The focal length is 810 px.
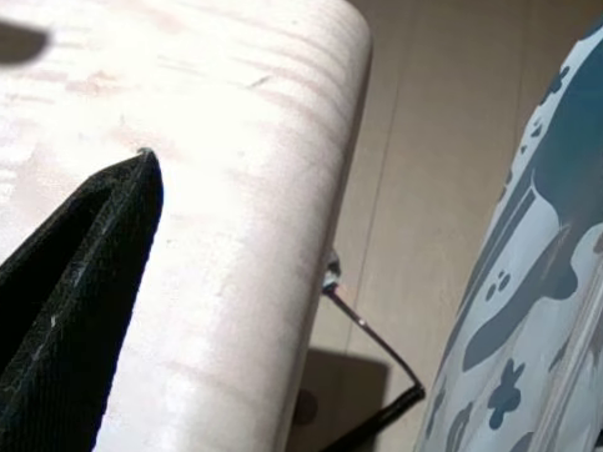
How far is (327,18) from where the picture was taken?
41.5cm

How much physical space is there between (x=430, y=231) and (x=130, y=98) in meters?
0.87

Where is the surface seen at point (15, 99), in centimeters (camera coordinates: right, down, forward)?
(-13.0, -5.9, 39.2)

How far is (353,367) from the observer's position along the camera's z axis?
109.4 centimetres

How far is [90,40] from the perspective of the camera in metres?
0.41

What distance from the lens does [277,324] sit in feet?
1.14

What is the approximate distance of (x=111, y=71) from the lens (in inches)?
15.65

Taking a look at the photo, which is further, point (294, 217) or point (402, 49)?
point (402, 49)

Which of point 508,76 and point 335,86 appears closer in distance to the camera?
point 335,86

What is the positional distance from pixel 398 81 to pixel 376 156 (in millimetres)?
158

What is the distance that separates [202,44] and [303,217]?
0.10 meters

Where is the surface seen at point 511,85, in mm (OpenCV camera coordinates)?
(359, -239, 1344)

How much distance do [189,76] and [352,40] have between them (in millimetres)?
87

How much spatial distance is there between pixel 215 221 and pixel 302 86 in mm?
84

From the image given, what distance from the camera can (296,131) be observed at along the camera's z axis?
382 mm

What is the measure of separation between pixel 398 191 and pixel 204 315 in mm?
934

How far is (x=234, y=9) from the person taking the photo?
1.360ft

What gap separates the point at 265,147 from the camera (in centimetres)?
37.5

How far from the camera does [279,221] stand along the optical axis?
1.184ft

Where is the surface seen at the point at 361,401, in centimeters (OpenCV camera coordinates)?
(8.3, 23.1, 107.4)

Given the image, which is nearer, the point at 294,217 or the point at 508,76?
the point at 294,217
